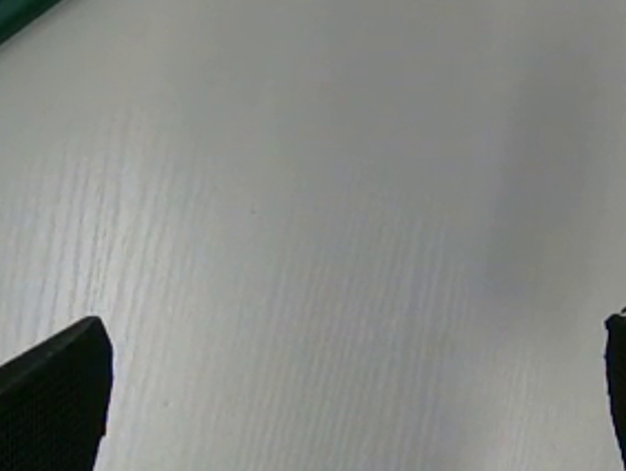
depth of pixel (202, 352)
[millimeters]
I'd say 323 millimetres.
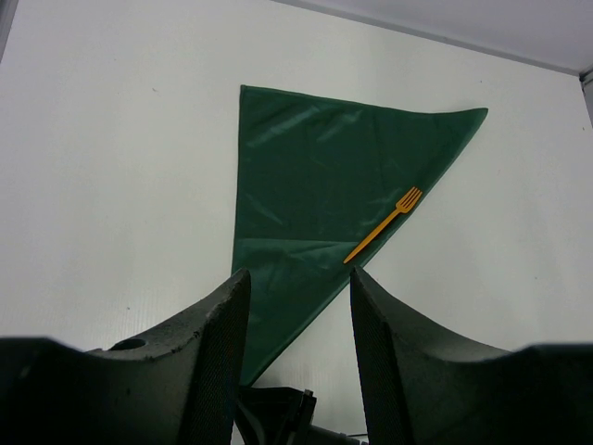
depth of pixel (560, 349)
[millimeters]
I'd say 34 millimetres.
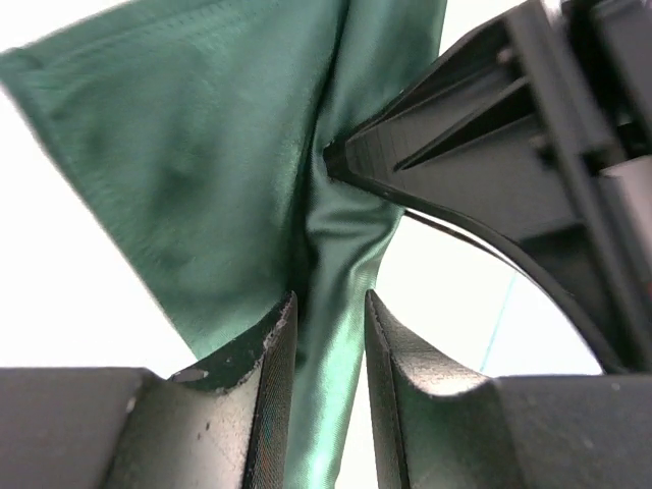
depth of pixel (480, 271)
[millimeters]
I'd say 296 millimetres.
